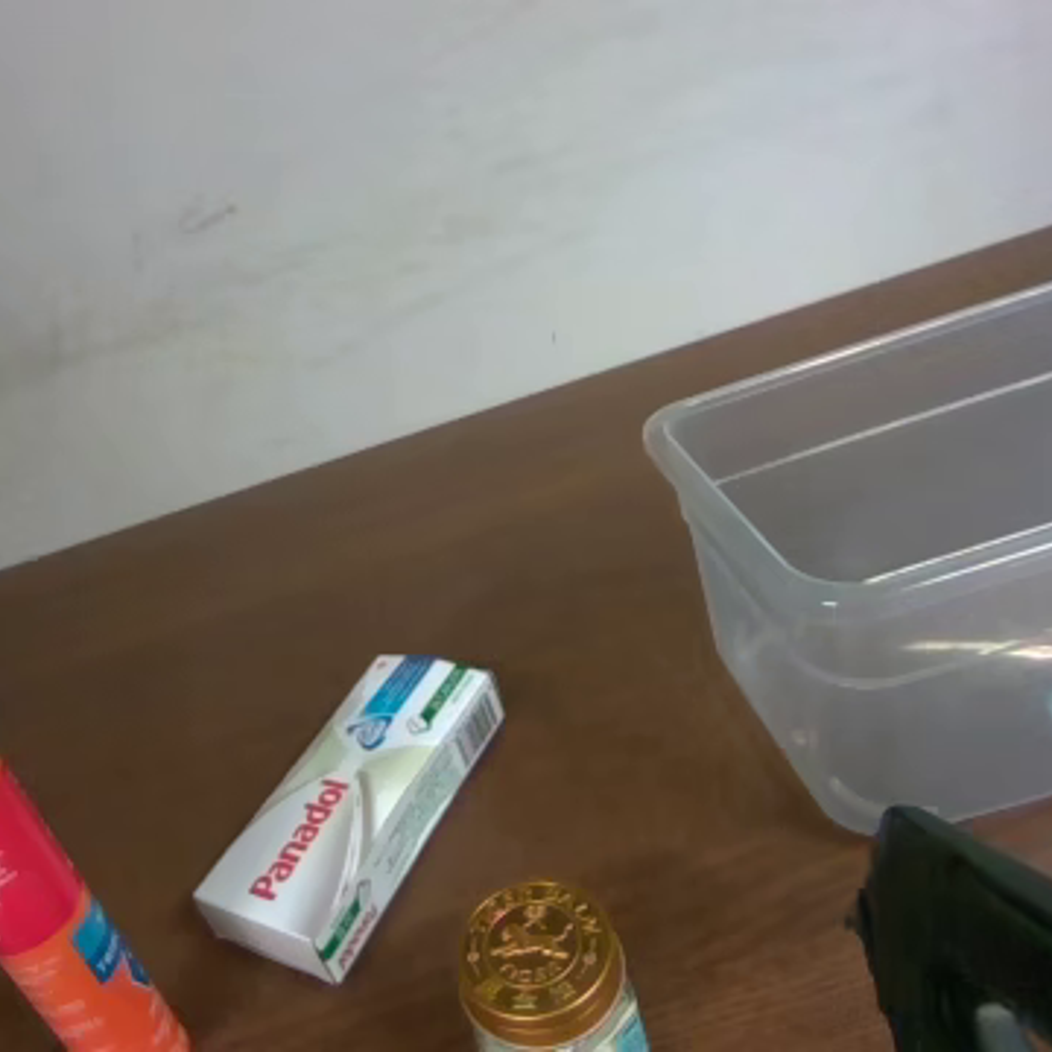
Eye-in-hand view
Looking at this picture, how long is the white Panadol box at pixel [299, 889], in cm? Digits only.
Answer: 11.7
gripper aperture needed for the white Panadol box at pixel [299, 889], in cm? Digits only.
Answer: 5.1
